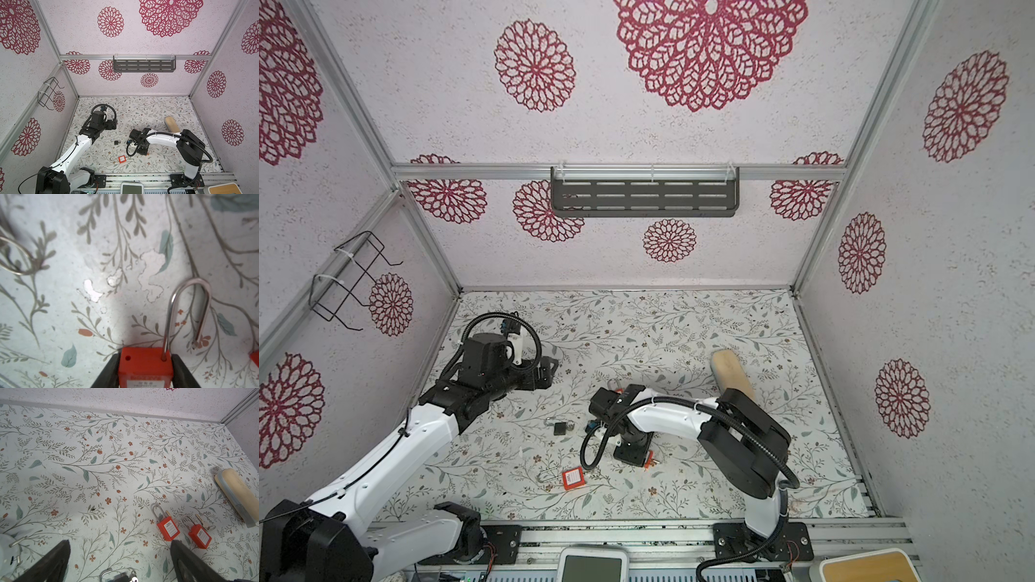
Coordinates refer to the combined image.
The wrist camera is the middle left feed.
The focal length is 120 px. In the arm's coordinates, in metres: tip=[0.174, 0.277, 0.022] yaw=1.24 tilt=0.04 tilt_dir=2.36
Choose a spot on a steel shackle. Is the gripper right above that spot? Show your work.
Steel shackle: pixel (168, 323)
Spot straight below the gripper: (145, 360)
Offset right in the image ~ 0.018 m
Offset up in the image ~ 0.031 m
Image right, in the arm's axes = (cos(yaw), sin(yaw)) = (cos(1.24), sin(1.24)) = (0.325, 0.946)
Image up, in the arm's axes = (-sin(yaw), cos(yaw)) = (-0.946, 0.325)
Move = offset right * image right + offset up * image up = 0.018 * (0.325, 0.946) + 0.031 * (-0.946, 0.325) = (-0.023, 0.027) m
Target = tip + move = (0.174, 0.277) + (-0.023, 0.027) = (0.151, 0.304) m
Length of the move = sqrt((-0.023)**2 + 0.027**2) = 0.035 m
Lined up (within 0.02 m)? 0.035 >= 0.02, so no
